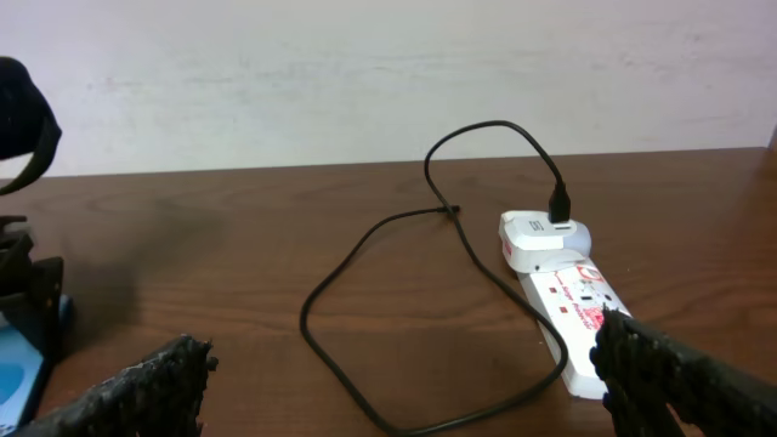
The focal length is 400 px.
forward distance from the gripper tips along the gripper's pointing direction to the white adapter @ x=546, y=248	21.3 centimeters.
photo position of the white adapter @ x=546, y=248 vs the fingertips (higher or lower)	Higher.
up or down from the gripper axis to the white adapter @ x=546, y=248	Down.
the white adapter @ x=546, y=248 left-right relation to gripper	Right.
